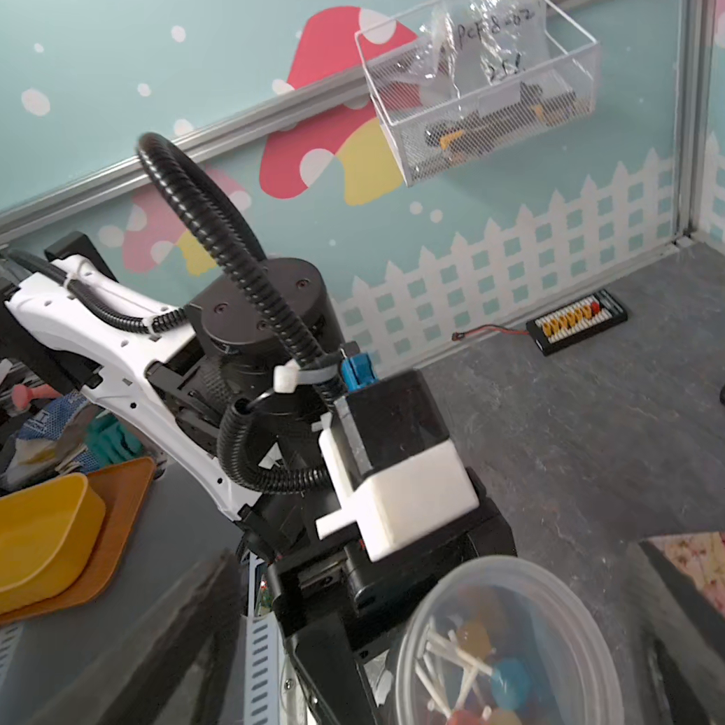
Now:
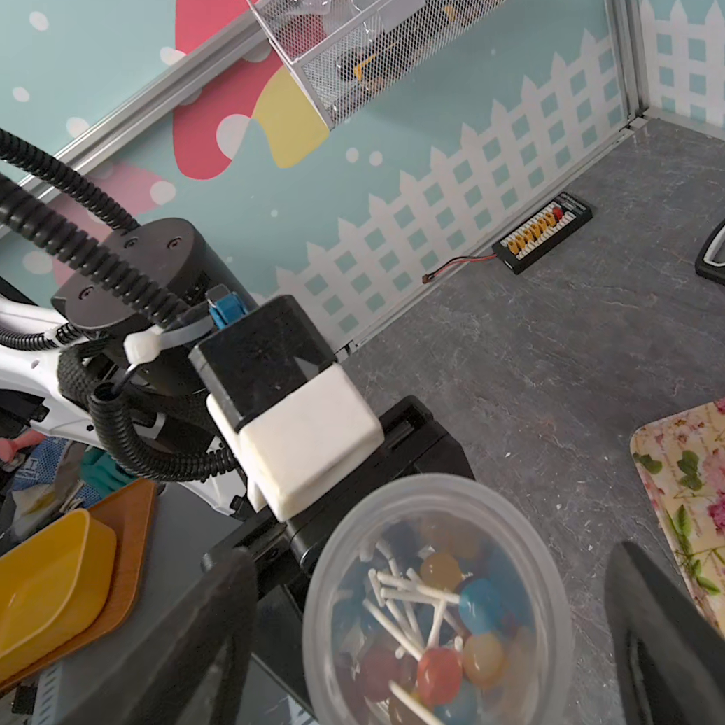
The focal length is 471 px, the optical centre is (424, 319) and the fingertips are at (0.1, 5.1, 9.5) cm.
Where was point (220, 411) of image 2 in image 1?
[336, 450]
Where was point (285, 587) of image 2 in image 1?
[339, 616]
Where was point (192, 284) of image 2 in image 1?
[312, 324]
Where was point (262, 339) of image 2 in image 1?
[395, 403]
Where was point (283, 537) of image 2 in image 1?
[340, 568]
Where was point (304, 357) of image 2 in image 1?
[426, 427]
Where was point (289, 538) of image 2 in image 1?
[346, 571]
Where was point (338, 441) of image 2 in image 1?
[445, 508]
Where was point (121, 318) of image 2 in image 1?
[253, 340]
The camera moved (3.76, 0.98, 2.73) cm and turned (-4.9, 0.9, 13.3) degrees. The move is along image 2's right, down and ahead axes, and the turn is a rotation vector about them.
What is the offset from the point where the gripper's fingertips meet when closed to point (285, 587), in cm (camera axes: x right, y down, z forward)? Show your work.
In image 1: (339, 616)
Lens distortion: small
Corrected for the turn = (339, 616) rotated by (4.9, -0.9, -13.3) degrees = (399, 575)
Parallax in x = 399 - 285 = 114 px
Pixels from centre = 399 - 424 = -25 px
Depth = (focal length * move right - pixels from centre * move ahead) / parallax = (471 * 3.76 - (-25) * 2.73) / 114 = (1770.96 - (-68.25)) / 114 = 1839.21 / 114 = 16.1 cm
Right of the camera: about -4.8 cm
Down from the camera: about 8.6 cm
From the fingertips = (right, down, depth) - fingertips = (-4.8, 8.6, 16.1) - (0.1, 5.1, 9.5) = (-4.9, 3.5, 6.6) cm
If I closed now, would that point be between the fingertips? no
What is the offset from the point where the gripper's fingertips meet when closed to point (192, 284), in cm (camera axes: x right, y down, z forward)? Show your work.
In image 1: (312, 324)
Lens distortion: small
Corrected for the turn = (312, 324) rotated by (4.9, -0.9, -13.3) degrees = (304, 311)
Parallax in x = 304 - 192 = 112 px
Pixels from centre = 304 - 424 = -120 px
Depth = (focal length * move right - pixels from centre * move ahead) / parallax = (471 * 3.76 - (-120) * 2.73) / 112 = (1770.96 - (-327.6)) / 112 = 2098.56 / 112 = 18.7 cm
Right of the camera = (x - centre x) * depth / focal length = (192 - 424) * 18.7 / 471 = -9.2 cm
Down from the camera = (y - centre y) * depth / focal length = (284 - 319) * 18.7 / 471 = -1.4 cm
From the fingertips = (right, down, depth) - fingertips = (-9.2, -1.4, 18.7) - (0.1, 5.1, 9.5) = (-9.3, -6.5, 9.2) cm
If I closed now, would that point be between the fingertips? no
